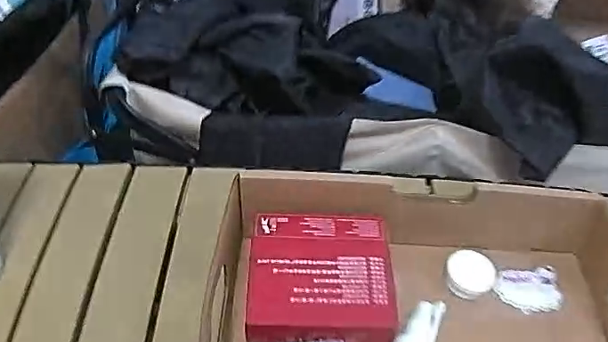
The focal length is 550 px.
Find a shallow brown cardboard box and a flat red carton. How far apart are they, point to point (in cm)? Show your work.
Shallow brown cardboard box: pixel (595, 272), depth ≈ 43.9 cm
Flat red carton: pixel (320, 279), depth ≈ 38.5 cm
Offset in the image plane ≈ 23.4 cm
Depth offset = 43.9 − 38.5 = 5.4 cm
Total distance = √(offset in the image plane² + depth offset²) = √(23.4² + 5.4²) = 24.0 cm
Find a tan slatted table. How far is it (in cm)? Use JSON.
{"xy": [36, 305], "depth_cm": 39.0}
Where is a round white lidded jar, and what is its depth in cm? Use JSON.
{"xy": [469, 272], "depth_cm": 42.9}
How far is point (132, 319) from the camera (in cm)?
39.4
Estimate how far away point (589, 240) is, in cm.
45.0
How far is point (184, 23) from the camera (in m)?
0.585
